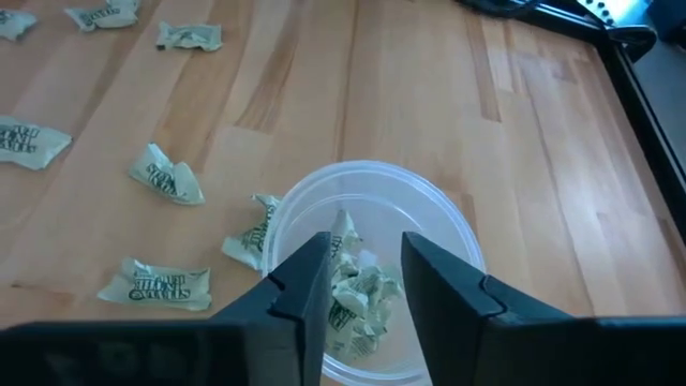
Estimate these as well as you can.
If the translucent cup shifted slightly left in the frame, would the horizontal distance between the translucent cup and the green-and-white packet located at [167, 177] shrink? yes
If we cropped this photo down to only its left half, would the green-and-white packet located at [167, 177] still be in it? yes
